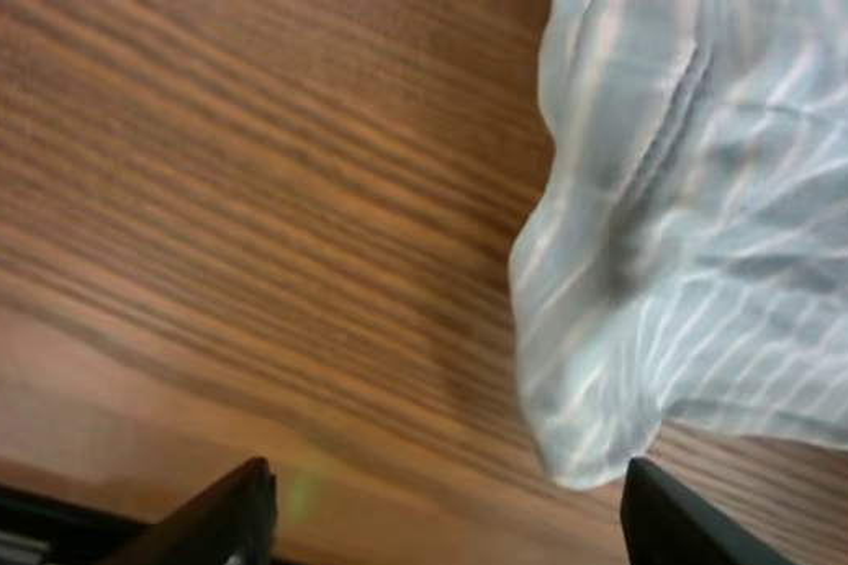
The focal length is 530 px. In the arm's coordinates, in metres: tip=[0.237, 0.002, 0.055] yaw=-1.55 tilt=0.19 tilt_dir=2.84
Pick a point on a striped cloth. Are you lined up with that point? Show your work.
Striped cloth: at (744, 254)
Spot straight below the gripper: (466, 270)
Error right in the image ~ 0.065 m
Error up in the image ~ 0.020 m
Image right, in the arm's axes = (cos(yaw), sin(yaw)) = (cos(-1.55), sin(-1.55)) = (0.021, -1.000)
Image up, in the arm's axes = (-sin(yaw), cos(yaw)) = (1.000, 0.021)
Move = error right * image right + error up * image up = 0.065 * (0.021, -1.000) + 0.020 * (1.000, 0.021) = (0.021, -0.065) m
Target = tip + move = (0.237, 0.002) + (0.021, -0.065) = (0.258, -0.063) m
Distance to move = sqrt(0.021**2 + (-0.065)**2) = 0.068 m
Lined up (within 0.02 m)? 0.068 >= 0.02, so no
